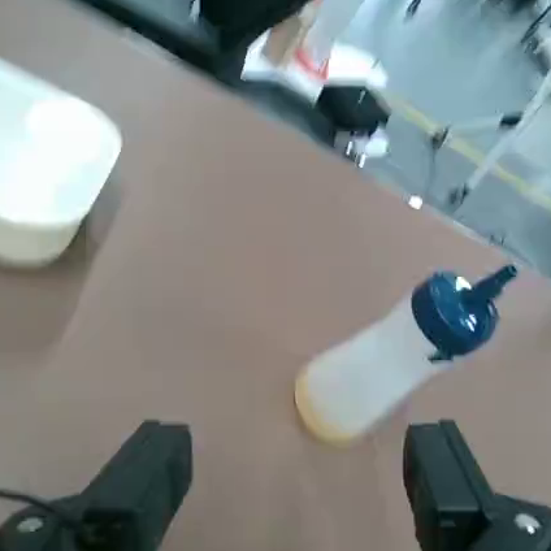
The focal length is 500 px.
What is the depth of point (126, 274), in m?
0.376
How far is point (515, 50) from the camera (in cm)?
519.7
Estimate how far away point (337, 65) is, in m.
2.379
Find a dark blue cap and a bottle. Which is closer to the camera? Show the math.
Dark blue cap: pixel (454, 312), depth ≈ 29.8 cm
Bottle: pixel (356, 382), depth ≈ 35.7 cm
Depths: 29.8 < 35.7
Answer: dark blue cap
